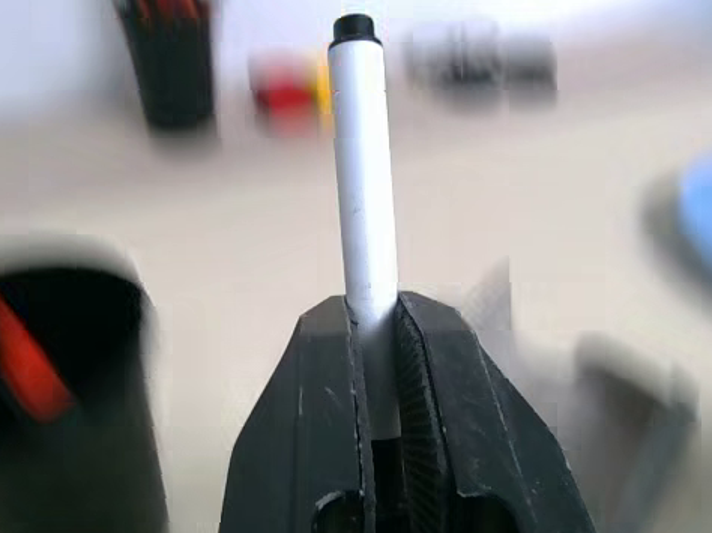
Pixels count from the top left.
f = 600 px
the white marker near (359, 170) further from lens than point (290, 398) yes
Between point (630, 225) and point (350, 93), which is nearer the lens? point (350, 93)
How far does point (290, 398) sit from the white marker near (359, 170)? roughly 0.043m
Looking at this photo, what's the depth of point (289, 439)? roughly 0.065m
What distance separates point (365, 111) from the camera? roughly 0.099m
